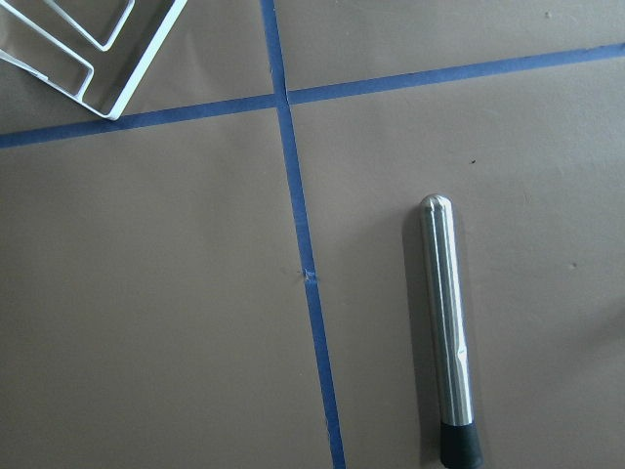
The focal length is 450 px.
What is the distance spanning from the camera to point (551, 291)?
0.354m

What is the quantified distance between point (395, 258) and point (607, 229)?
168mm

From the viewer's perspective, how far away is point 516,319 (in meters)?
0.355

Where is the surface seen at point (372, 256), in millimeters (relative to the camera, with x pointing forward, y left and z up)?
(346, -45, -15)

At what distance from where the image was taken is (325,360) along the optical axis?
351mm

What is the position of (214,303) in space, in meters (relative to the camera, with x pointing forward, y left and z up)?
(0.343, 0.074, -0.050)

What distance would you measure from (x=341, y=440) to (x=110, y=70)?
0.326 meters

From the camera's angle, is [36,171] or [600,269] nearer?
[36,171]

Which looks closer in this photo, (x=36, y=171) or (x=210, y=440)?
(x=36, y=171)

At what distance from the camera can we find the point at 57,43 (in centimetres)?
29.6

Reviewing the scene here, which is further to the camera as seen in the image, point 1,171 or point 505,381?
point 505,381

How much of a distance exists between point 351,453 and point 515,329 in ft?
0.530

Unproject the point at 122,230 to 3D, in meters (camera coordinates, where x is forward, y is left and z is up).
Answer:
(0.335, 0.140, 0.005)

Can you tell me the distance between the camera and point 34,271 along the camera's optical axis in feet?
1.097

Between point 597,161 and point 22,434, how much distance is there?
1.593ft

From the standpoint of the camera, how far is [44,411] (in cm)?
34.3

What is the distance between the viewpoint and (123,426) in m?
0.347

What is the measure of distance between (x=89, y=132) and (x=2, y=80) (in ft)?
0.230

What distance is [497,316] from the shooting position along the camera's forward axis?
1.162ft

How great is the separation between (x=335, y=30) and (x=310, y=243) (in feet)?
0.513

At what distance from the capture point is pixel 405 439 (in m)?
0.359
